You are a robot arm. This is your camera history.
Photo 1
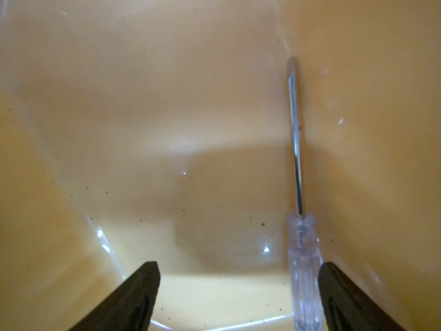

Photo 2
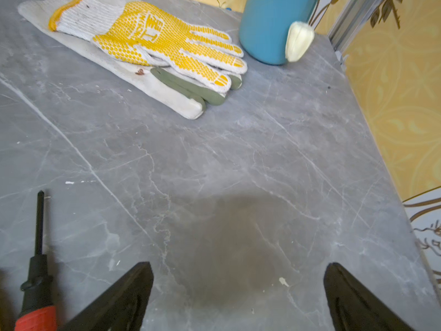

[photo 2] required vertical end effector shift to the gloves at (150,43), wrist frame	Up 11.3 centimeters
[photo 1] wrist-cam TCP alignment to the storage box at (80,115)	Left 8.1 centimeters, then up 6.7 centimeters
